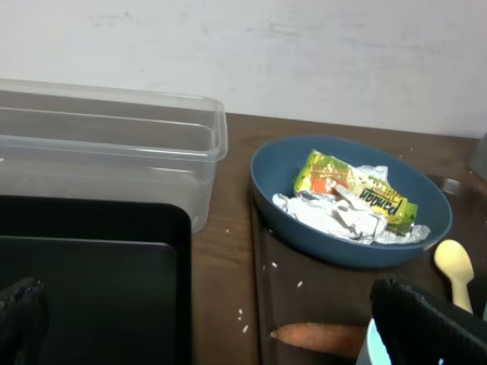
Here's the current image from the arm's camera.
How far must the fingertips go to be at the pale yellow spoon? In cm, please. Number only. 33.9
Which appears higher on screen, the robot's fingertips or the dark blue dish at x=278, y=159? the dark blue dish at x=278, y=159
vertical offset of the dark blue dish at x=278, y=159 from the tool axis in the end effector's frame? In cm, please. down by 10.3
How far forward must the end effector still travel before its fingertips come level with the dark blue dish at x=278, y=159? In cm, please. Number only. 31.7
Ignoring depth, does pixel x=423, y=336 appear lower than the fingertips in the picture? yes
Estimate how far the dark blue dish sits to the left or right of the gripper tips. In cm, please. right by 8.5
